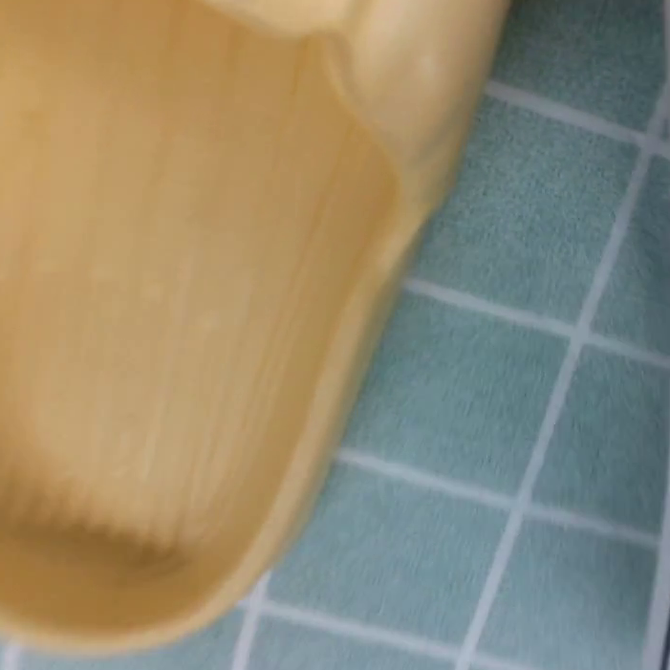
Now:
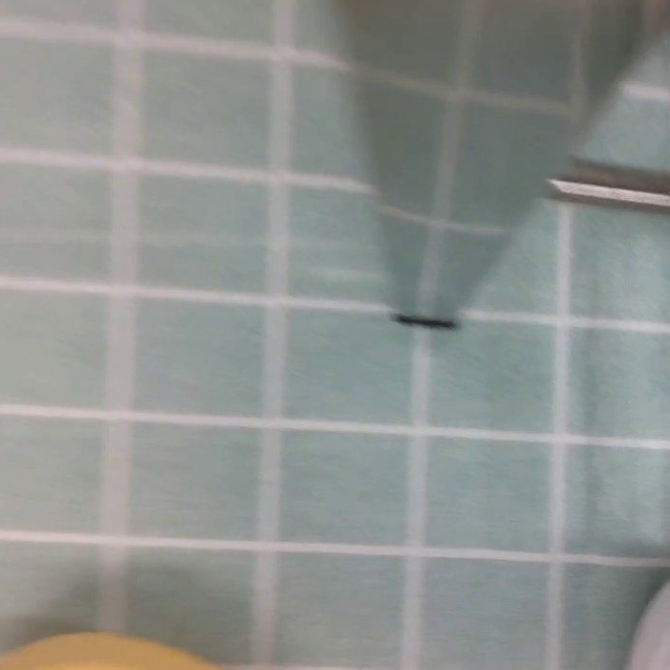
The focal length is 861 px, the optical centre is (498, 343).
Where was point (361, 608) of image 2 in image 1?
out of view
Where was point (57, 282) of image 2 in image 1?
out of view
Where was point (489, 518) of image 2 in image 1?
out of view
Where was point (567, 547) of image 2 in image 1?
out of view
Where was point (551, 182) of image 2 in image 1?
out of view
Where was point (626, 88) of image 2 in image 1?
out of view
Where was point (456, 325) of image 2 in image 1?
out of view
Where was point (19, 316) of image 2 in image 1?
out of view
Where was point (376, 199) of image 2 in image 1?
out of view
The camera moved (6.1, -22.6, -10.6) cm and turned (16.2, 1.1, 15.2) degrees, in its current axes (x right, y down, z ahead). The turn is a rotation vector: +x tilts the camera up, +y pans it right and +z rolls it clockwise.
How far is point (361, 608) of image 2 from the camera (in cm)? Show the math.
Same point in image 1: out of view, so can't triangulate
Depth ~ 28.6 cm
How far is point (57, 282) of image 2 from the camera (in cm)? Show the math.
Same point in image 1: out of view, so can't triangulate
Depth ~ 28.0 cm
